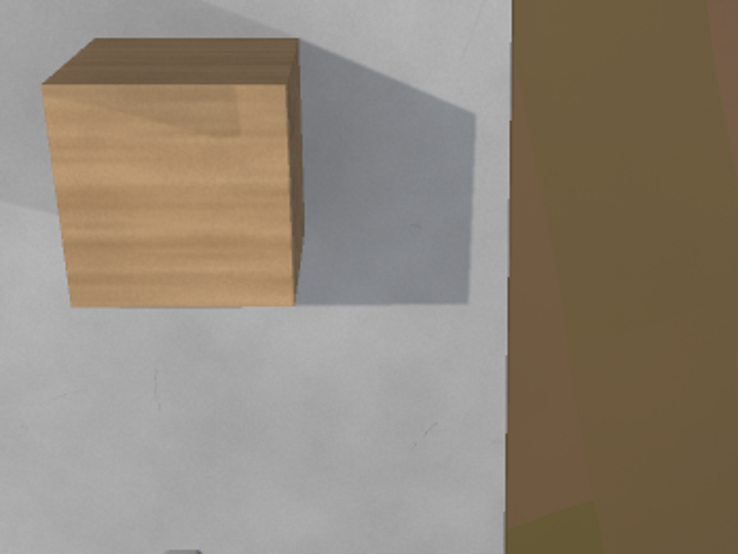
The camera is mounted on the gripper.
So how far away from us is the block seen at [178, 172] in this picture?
about 23.7 cm
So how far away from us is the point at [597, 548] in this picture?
about 34.1 cm
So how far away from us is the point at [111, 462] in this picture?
about 32.5 cm
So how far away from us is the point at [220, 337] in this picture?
about 30.9 cm
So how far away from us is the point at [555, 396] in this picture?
about 31.9 cm
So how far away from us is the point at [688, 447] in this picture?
about 32.6 cm
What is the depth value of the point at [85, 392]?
about 31.6 cm
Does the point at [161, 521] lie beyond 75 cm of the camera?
no
